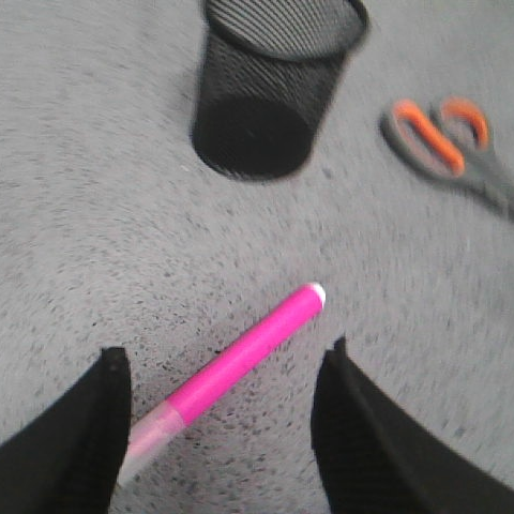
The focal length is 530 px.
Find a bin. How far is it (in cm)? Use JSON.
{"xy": [274, 79], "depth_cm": 26.0}
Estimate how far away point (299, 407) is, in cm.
25.2
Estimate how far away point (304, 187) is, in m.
0.329
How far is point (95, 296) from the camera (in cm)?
27.3
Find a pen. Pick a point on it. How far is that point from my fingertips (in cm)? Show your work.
Where the fingertips would meet: pixel (225, 385), depth ≈ 11.6 cm
Pen: pixel (238, 371), depth ≈ 24.7 cm
Forward = object depth - fingertip depth = 24.7 - 11.6 = 13.1 cm
Right of the fingertips ≈ 0.5 cm
Down from the fingertips ≈ 3.0 cm
Straight-line distance = √(forward² + right² + down²) = √(13.1² + 0.5² + 3.0²) = 13.4 cm
